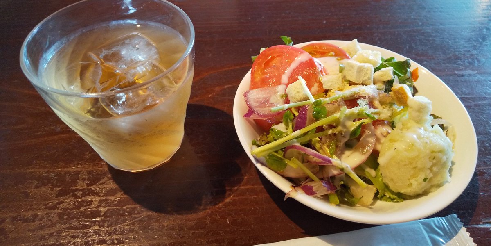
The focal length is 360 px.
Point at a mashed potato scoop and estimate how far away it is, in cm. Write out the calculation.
Location: (416, 151)
Opposite edges: (412, 194), (420, 96)
Size in pixels = sqrt((420 - 412)^2 + (194 - 96)^2) = 98 px
True size ≈ 5.2 cm
Distance = focal length * true size / size in pixels = 360 * 5.2 / 98 = 19.1 cm
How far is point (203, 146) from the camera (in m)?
0.237
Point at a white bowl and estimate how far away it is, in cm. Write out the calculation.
Location: (381, 207)
Opposite edges: (245, 150), (475, 156)
Size in pixels = sqrt((475 - 245)^2 + (156 - 150)^2) = 230 px
True size ≈ 12.5 cm
Distance = focal length * true size / size in pixels = 360 * 12.5 / 230 = 19.6 cm
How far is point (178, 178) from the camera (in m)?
0.220
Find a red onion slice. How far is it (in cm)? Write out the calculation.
Location: (313, 188)
Opposite edges: (284, 194), (334, 185)
Size in pixels = sqrt((334 - 284)^2 + (194 - 185)^2) = 51 px
True size ≈ 2.7 cm
Distance = focal length * true size / size in pixels = 360 * 2.7 / 51 = 19.1 cm
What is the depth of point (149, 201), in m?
0.207
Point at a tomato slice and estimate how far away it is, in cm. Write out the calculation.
Location: (285, 68)
Opposite edges: (252, 66), (319, 71)
Size in pixels = sqrt((319 - 252)^2 + (71 - 66)^2) = 67 px
True size ≈ 4.3 cm
Distance = focal length * true size / size in pixels = 360 * 4.3 / 67 = 23.1 cm
